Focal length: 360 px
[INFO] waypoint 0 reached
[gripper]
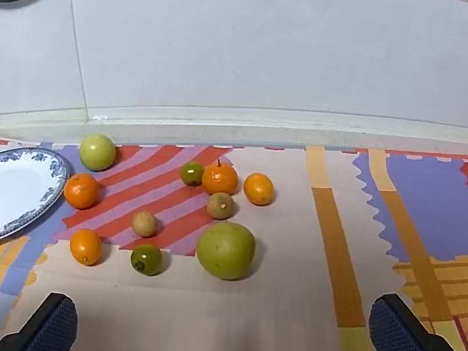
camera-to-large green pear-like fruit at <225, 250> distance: 11.1 in
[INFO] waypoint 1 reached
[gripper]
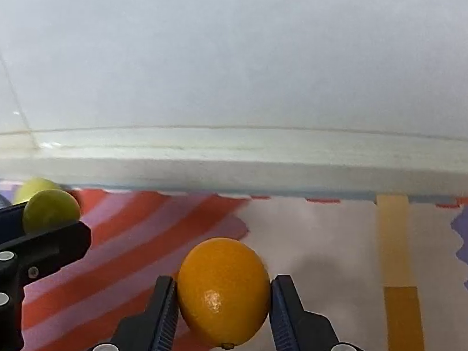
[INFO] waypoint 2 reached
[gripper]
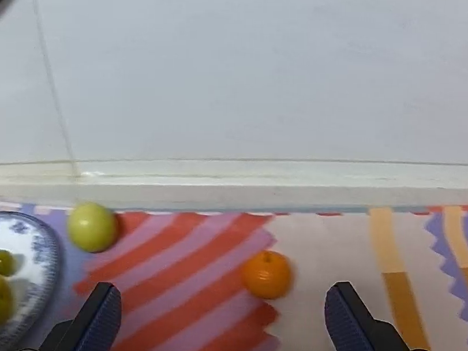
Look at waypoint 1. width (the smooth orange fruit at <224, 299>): 1.4 in
